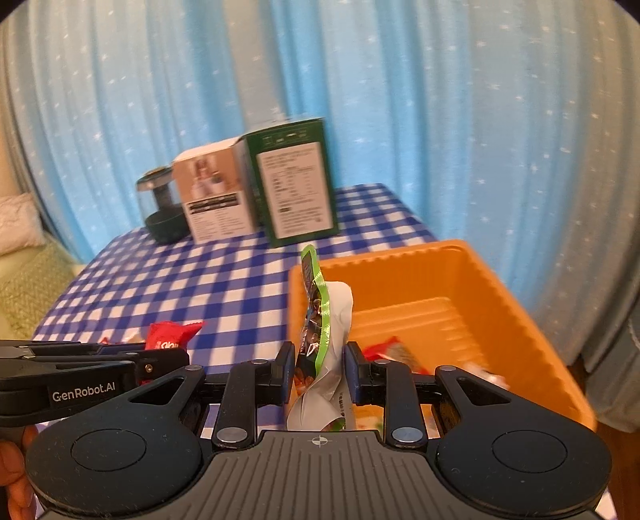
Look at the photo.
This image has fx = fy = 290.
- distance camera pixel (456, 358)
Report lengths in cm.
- 28 cm.
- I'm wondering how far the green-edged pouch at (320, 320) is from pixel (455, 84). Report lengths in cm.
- It's about 72 cm.
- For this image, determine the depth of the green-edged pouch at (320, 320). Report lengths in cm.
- It's 14 cm away.
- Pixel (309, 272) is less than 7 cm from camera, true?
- no
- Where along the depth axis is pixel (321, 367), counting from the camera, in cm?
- 13 cm, roughly.
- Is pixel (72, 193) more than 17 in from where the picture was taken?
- yes
